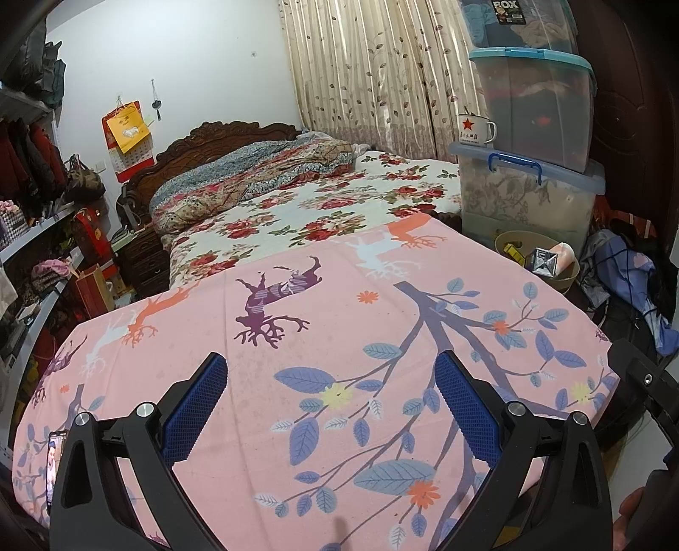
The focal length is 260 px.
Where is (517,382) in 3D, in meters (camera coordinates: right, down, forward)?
(0.209, 0.110, 0.226)

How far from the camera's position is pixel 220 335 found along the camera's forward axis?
37.4 centimetres

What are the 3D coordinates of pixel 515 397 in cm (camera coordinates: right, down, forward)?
(19.8, 12.2, 21.2)

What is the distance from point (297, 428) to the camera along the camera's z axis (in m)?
0.236

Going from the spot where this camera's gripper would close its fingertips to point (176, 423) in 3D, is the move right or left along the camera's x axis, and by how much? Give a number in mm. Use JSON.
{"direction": "left", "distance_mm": 50}

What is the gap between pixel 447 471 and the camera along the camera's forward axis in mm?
173

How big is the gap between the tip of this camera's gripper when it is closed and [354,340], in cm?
20.4

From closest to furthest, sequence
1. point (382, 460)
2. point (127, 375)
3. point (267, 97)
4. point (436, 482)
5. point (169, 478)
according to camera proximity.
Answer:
point (169, 478) < point (436, 482) < point (382, 460) < point (127, 375) < point (267, 97)

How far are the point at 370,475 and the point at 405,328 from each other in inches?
7.63

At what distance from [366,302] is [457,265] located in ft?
0.630

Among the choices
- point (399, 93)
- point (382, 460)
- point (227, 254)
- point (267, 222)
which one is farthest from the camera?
point (399, 93)

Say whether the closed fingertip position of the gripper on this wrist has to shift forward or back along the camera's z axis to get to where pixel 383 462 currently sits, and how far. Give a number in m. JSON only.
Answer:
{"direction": "forward", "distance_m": 0.065}

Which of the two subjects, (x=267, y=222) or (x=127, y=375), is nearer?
(x=127, y=375)

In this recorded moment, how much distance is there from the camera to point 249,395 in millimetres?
277

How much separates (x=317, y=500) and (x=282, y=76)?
2885 mm

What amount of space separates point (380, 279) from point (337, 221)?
50.3 centimetres

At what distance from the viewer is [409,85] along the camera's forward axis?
117.3 centimetres

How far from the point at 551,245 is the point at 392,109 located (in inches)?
55.65

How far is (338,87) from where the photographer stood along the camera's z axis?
1618 mm

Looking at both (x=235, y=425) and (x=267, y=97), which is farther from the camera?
(x=267, y=97)

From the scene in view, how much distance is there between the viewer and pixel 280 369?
305mm

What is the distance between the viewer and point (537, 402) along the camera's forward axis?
0.197 meters

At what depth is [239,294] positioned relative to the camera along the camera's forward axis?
1.537ft

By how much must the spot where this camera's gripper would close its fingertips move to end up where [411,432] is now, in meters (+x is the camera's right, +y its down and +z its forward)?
(0.076, 0.107, 0.085)

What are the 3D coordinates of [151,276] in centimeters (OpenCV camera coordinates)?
(-136.0, -6.4, 161.8)

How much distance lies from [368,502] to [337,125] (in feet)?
7.463
